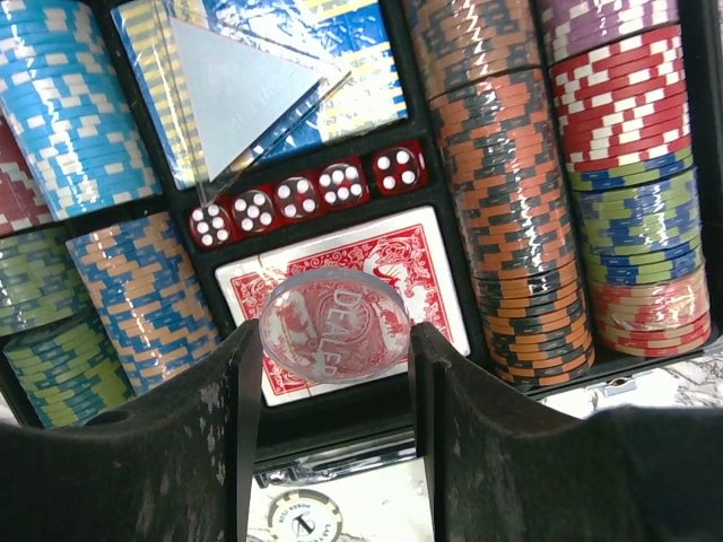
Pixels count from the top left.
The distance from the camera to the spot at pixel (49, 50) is 14.0 centimeters.
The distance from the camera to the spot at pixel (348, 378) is 15.9 centimeters.
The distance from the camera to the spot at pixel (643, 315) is 15.8 centimeters.
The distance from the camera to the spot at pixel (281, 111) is 15.3 centimeters.
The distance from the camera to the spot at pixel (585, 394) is 21.6 centimeters.
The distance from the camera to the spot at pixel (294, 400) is 19.2 centimeters.
